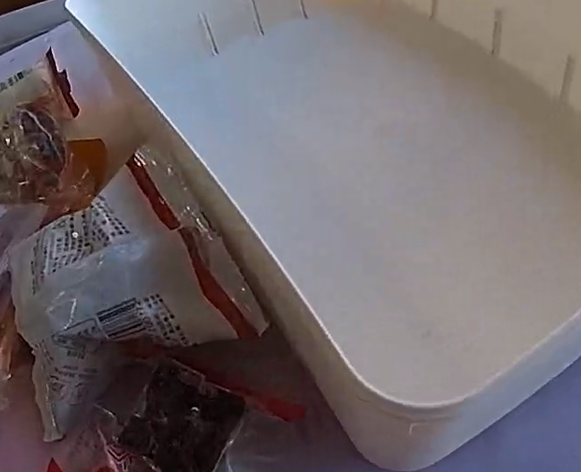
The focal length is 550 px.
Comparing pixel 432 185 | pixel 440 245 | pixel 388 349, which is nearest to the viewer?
pixel 388 349

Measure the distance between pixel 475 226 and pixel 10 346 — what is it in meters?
0.231

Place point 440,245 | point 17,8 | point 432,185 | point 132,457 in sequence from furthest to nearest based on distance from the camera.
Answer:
point 17,8 → point 432,185 → point 440,245 → point 132,457

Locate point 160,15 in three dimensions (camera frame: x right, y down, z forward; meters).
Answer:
(-0.079, -0.151, 0.340)

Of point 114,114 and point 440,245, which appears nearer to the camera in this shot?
point 440,245

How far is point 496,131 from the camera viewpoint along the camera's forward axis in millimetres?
299

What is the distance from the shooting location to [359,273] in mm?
247

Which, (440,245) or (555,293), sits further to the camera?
(440,245)

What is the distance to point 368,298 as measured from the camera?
9.37 inches

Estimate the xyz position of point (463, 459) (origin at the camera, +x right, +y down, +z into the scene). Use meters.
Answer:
(0.069, 0.081, 0.190)

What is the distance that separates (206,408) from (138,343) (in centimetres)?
3.8

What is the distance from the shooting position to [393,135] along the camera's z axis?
0.998ft

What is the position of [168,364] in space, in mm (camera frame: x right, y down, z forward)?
(-46, 49, 201)

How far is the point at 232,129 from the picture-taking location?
32.2cm

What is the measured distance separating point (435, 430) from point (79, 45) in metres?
0.438

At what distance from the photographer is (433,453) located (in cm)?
16.5

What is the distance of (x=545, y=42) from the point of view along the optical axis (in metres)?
0.300

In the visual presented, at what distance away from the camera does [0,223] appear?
0.833 feet

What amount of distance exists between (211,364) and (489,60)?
0.895 ft

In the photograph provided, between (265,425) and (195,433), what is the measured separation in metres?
0.030

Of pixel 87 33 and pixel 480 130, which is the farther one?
pixel 480 130

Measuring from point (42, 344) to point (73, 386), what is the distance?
2.2 centimetres

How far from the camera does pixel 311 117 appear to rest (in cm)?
32.1
